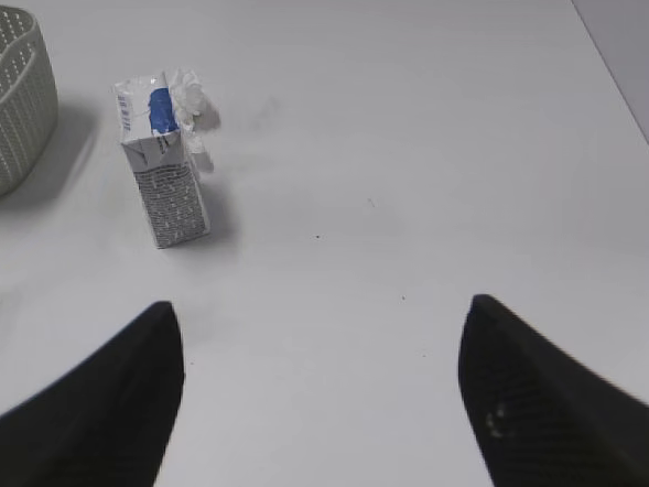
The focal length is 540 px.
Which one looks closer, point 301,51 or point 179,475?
point 179,475

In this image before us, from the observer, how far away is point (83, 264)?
0.39 metres

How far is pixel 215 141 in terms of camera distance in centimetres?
46.2

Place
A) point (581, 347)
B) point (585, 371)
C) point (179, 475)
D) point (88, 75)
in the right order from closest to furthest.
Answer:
point (585, 371), point (179, 475), point (581, 347), point (88, 75)

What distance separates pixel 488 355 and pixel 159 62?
0.51 m

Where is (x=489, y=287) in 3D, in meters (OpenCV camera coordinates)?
(0.112, 0.029, 0.366)

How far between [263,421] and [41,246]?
216 millimetres

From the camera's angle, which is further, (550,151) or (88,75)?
(88,75)

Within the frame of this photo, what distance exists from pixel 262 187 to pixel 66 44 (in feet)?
0.97

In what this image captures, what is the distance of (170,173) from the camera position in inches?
13.38

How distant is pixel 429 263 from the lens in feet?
1.24

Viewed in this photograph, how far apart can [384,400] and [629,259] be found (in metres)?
0.20

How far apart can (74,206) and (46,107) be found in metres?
0.09

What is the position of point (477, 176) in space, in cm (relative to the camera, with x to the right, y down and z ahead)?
(12.2, -5.3, 42.8)

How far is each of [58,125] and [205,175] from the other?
153mm

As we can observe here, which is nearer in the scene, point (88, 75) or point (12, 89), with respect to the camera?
point (12, 89)

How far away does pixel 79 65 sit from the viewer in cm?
53.3

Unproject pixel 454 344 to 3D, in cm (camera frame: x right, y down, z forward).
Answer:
(8.2, 6.3, 34.1)

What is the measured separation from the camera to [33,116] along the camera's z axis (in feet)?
1.40

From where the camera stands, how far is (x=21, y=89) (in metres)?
0.40

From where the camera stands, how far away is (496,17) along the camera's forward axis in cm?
56.7

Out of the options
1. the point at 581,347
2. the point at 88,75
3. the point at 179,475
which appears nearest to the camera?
the point at 179,475

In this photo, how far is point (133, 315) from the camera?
0.36 m
